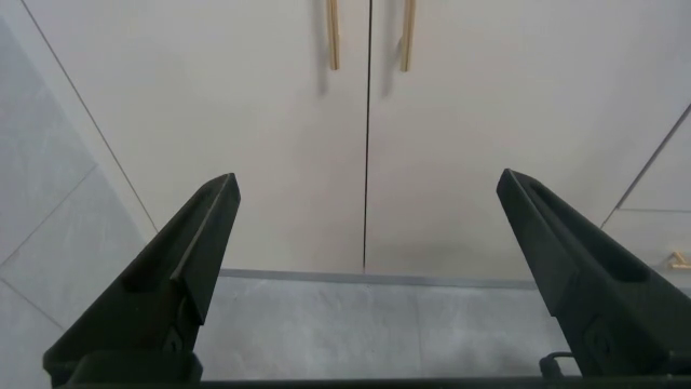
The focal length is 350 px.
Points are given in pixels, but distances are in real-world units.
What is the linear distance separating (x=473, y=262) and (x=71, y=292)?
637 mm

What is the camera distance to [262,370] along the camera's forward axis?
0.665m

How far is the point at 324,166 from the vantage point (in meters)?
0.499

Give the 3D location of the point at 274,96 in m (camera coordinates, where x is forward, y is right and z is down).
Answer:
(0.433, -0.087, -0.124)

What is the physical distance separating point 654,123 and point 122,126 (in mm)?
684

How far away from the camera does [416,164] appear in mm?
486

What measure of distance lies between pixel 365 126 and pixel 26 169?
0.421 m

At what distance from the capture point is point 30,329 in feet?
1.499

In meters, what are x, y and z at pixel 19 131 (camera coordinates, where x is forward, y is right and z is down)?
(0.417, -0.389, -0.079)

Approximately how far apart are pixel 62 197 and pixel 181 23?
0.297m

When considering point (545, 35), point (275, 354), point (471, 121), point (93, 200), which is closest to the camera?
point (545, 35)

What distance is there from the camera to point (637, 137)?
17.24 inches

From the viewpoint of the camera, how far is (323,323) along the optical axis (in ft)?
2.344

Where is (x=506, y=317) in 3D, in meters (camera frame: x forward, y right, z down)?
(0.718, 0.332, 0.245)

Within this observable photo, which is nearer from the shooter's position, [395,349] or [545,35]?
[545,35]

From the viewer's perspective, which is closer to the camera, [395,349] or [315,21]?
[315,21]

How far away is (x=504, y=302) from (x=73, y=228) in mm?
785

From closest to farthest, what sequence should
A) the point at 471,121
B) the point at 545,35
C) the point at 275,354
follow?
1. the point at 545,35
2. the point at 471,121
3. the point at 275,354

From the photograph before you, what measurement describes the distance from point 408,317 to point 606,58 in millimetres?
543

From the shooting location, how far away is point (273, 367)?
667mm

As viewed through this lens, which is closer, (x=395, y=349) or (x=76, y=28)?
(x=76, y=28)

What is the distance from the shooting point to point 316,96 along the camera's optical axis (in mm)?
429

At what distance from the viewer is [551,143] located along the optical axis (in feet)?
1.479
